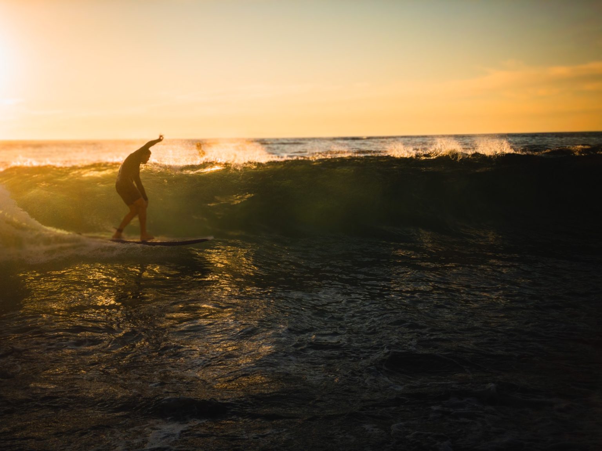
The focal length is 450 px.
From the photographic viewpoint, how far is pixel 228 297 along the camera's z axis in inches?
294

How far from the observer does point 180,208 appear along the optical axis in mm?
14961

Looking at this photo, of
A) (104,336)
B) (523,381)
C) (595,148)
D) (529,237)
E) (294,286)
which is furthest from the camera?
(595,148)

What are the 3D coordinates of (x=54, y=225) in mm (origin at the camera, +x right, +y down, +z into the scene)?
(-7334, -6, 13352)

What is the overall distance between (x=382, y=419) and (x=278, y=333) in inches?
87.8

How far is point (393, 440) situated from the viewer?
3.66m

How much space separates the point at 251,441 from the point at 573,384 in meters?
3.23

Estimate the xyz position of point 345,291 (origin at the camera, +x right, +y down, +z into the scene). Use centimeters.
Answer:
(78, 115, 784)

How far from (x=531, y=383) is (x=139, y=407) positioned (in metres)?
3.83

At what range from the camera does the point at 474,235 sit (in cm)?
1297

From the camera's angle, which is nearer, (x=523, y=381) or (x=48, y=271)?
(x=523, y=381)

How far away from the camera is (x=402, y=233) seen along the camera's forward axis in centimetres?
1316

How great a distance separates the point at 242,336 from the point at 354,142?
75.5 meters

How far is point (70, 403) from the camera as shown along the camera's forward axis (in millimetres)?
4180

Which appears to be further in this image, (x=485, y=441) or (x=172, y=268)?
(x=172, y=268)

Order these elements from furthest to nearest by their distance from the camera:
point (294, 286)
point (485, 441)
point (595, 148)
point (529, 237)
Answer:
point (595, 148)
point (529, 237)
point (294, 286)
point (485, 441)

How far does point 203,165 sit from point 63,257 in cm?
1067

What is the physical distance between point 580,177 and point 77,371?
779 inches

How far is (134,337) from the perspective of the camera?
227 inches

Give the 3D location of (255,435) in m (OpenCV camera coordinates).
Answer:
(-0.38, 1.74, 3.73)

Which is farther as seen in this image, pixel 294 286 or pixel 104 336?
pixel 294 286

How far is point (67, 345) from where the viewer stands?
5512mm

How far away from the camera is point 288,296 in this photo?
761 centimetres
